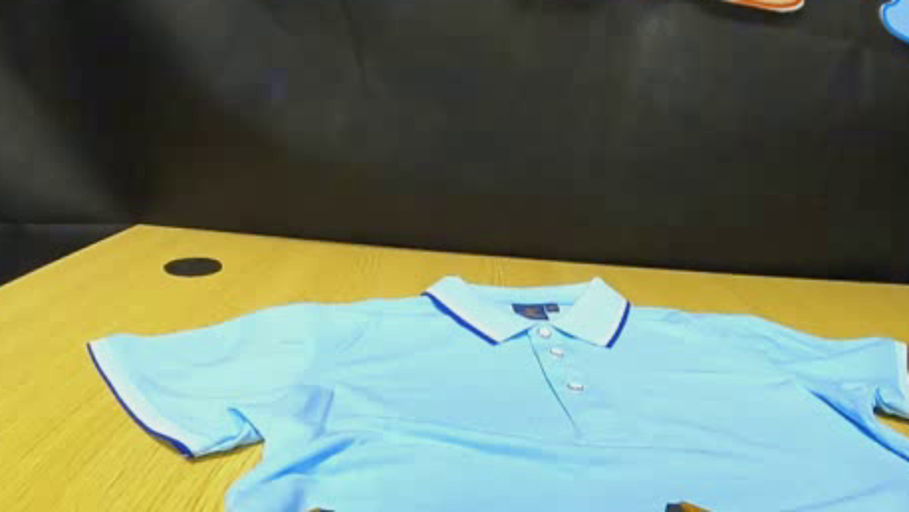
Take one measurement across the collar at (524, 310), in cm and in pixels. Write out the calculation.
Real size ≈ 14.9 cm
Endpoints: (443, 310), (627, 312)
Apparent size = √((627 − 443)² + (312 − 310)²) = 184 px
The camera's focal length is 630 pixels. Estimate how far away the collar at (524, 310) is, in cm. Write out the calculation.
Depth = focal length × real size / apparent size = 630 × 14.9 / 184 = 51.0 cm
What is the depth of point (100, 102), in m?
0.566
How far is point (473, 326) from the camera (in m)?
0.452
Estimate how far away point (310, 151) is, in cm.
61.4
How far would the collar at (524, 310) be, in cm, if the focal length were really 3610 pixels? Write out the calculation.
Depth = focal length × real size / apparent size = 3610 × 14.9 / 184 = 292.3 cm
